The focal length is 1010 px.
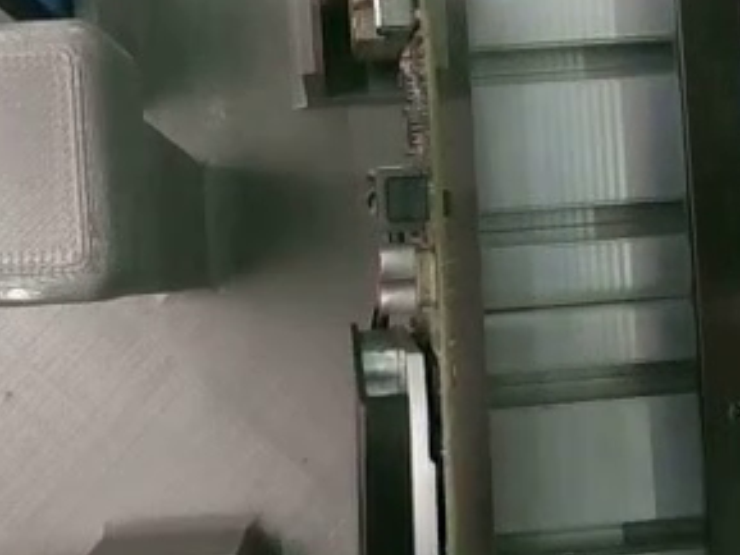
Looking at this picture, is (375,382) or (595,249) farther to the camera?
(595,249)

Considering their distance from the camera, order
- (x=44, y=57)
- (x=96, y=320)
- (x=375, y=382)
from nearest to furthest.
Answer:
1. (x=44, y=57)
2. (x=375, y=382)
3. (x=96, y=320)

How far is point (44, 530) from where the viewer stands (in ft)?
0.793

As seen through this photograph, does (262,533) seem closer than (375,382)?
No

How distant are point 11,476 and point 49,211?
16.1 cm

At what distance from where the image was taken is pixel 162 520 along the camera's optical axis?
24.2 centimetres

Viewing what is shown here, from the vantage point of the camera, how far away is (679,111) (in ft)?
0.814

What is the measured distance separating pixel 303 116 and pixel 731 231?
0.103 meters

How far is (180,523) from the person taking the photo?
0.242 metres

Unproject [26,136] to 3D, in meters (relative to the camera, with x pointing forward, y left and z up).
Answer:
(0.101, 0.034, 0.014)

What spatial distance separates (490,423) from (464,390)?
12 millimetres

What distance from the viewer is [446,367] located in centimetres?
16.8

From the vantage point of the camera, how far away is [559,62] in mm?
249

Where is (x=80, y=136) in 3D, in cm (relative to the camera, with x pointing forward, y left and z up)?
(10.1, 2.9, 1.4)

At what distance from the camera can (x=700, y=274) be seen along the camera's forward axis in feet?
0.763

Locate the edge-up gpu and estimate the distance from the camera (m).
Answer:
(395, 553), 0.167 m

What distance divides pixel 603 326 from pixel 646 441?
0.101 feet

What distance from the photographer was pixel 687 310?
0.816 ft
